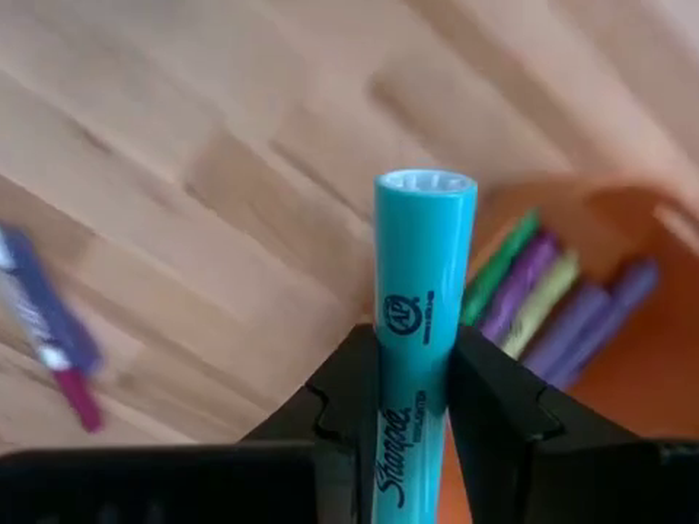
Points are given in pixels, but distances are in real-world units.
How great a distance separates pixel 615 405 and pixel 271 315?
20.2cm

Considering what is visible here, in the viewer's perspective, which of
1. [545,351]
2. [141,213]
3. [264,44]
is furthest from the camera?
[545,351]

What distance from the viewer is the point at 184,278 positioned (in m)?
0.262

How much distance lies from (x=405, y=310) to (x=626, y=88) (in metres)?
0.227

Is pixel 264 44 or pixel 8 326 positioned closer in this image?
pixel 264 44

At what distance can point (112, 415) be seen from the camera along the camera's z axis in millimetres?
292

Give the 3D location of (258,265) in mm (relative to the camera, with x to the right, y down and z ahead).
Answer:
(-49, 2, 261)

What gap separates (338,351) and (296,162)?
16.8 cm

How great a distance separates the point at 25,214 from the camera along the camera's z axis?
0.243 m

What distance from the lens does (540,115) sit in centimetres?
24.0

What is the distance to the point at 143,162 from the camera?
0.237 meters

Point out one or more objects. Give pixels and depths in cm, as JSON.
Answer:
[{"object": "teal highlighter", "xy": [420, 293], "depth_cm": 8.1}]

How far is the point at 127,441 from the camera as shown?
30.0cm

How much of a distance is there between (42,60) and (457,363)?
0.234 meters

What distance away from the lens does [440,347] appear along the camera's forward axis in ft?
0.284

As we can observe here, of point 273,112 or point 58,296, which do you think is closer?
point 273,112

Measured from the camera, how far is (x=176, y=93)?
0.226 meters

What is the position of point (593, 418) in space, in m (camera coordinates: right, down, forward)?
(0.033, 0.021, 0.062)
